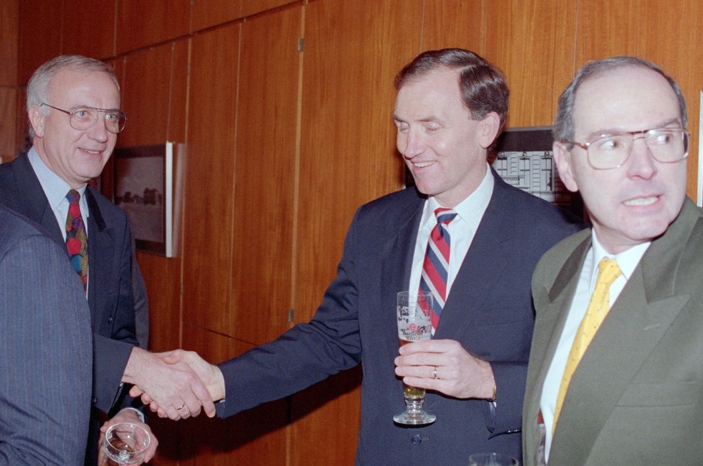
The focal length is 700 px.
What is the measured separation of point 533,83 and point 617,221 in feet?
3.88

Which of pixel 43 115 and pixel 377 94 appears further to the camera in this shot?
pixel 377 94

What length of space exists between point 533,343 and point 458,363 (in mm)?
242

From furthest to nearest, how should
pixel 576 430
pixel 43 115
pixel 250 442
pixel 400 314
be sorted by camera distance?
pixel 250 442 > pixel 43 115 > pixel 400 314 > pixel 576 430

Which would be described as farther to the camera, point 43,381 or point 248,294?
point 248,294

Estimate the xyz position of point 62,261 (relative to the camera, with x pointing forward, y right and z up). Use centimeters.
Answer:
(163, -67, -7)

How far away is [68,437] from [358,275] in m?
1.09

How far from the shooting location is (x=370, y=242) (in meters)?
2.44

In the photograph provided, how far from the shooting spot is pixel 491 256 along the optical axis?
217 cm

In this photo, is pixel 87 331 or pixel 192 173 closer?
pixel 87 331

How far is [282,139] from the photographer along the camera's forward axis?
3848 mm

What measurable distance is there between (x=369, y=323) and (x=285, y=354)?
47 cm

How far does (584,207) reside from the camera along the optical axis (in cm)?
250

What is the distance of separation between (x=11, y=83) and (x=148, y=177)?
2.52 m

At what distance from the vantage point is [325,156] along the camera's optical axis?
360 cm

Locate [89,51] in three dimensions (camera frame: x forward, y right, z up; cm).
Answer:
(531, -196, 137)

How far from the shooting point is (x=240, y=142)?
410 centimetres

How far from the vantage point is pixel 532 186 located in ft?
8.67

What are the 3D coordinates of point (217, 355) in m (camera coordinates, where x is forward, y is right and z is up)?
(4.41, -0.84, -0.76)

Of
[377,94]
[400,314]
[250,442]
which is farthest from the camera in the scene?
[250,442]

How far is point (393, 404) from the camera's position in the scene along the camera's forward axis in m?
2.22

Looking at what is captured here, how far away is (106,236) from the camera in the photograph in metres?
2.83

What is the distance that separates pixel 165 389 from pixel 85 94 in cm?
114
